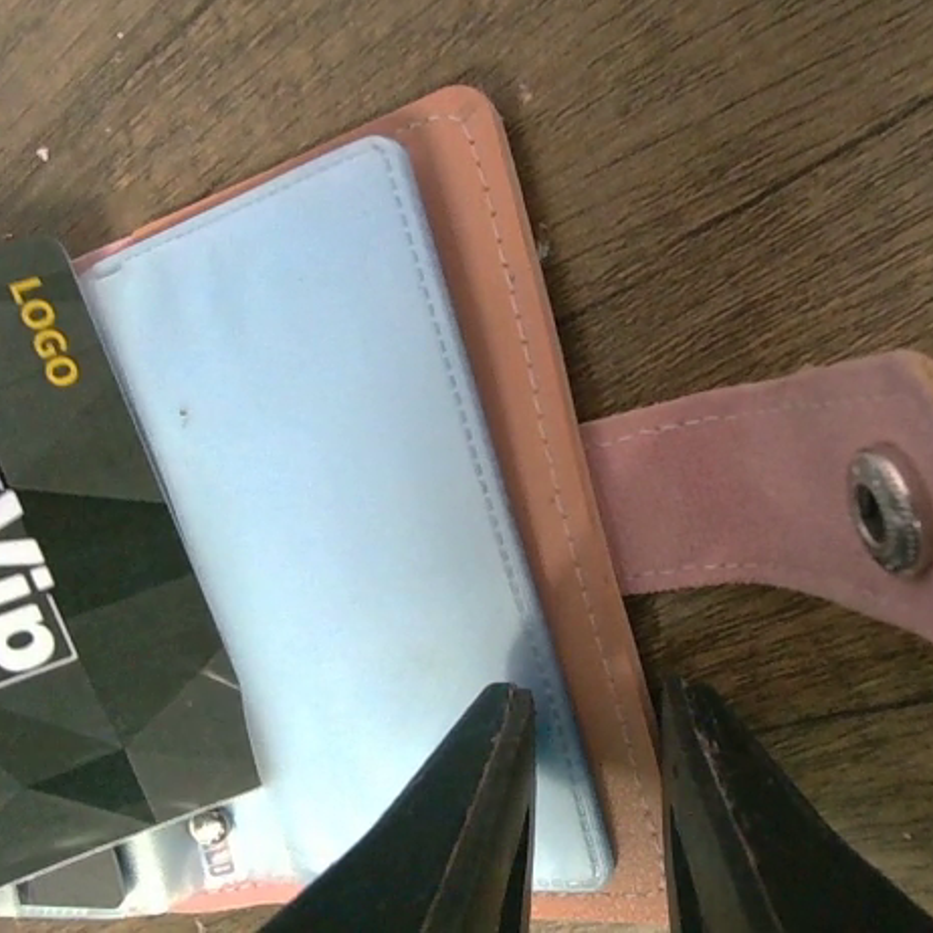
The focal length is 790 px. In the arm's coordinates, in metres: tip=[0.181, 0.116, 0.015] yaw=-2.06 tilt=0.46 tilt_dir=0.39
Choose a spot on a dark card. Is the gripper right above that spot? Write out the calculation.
Dark card: at (91, 701)
Spot straight below the gripper: (596, 732)
Error right in the image ≈ -0.066 m
Error up in the image ≈ -0.001 m
Image right, in the arm's axes = (cos(yaw), sin(yaw)) = (cos(-2.06), sin(-2.06)) = (-0.470, -0.883)
Image up, in the arm's axes = (-sin(yaw), cos(yaw)) = (0.883, -0.470)
Move = error right * image right + error up * image up = -0.066 * (-0.470, -0.883) + (-0.001) * (0.883, -0.470) = (0.030, 0.059) m
Target = tip + move = (0.181, 0.116) + (0.030, 0.059) = (0.211, 0.175) m
Distance to move = sqrt(0.030^2 + 0.059^2) = 0.066 m
Lined up (within 0.02 m)? 0.066 >= 0.02, so no
